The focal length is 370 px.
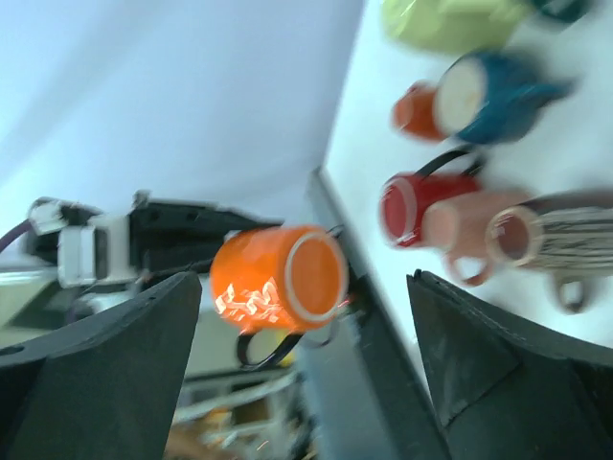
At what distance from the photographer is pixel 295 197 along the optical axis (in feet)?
3.21

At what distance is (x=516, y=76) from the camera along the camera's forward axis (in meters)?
0.31

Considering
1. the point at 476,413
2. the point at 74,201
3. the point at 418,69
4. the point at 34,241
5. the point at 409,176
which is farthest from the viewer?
the point at 74,201

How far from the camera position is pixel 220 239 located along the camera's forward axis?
0.35 meters

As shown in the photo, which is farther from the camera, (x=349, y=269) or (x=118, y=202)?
(x=118, y=202)

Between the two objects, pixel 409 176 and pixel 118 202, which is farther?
pixel 118 202

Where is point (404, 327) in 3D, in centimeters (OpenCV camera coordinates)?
(14.1, 13.3, 54.0)

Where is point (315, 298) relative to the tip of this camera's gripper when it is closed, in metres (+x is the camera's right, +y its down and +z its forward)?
(0.008, 0.031, 0.139)

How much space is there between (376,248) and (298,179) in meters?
0.39

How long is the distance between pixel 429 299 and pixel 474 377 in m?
0.04

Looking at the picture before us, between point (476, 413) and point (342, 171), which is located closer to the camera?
point (476, 413)

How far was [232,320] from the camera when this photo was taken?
0.32 metres

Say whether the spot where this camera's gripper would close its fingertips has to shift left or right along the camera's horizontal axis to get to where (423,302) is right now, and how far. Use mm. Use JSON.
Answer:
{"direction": "right", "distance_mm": 42}

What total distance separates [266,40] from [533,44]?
49.3 cm

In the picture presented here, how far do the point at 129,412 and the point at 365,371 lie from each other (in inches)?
24.69

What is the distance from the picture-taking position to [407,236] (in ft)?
1.26

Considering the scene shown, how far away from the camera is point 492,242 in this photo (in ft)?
0.91

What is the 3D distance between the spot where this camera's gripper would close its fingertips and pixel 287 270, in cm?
12.7

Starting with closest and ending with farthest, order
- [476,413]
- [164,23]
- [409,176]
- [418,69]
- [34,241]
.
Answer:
[476,413] < [34,241] < [409,176] < [418,69] < [164,23]

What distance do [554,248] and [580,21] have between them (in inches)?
7.51

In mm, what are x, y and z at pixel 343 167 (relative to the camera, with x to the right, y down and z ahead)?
(70, -133, 734)

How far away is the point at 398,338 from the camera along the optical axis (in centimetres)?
55.7

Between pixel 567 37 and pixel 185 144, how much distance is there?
2.222 ft

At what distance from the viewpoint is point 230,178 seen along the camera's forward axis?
0.88m

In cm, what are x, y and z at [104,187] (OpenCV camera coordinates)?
(-44.0, -10.3, 80.5)

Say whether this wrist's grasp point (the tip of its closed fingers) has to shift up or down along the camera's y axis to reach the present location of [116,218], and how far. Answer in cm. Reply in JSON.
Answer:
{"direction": "up", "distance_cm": 3.1}

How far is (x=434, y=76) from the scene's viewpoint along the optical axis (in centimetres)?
45.9
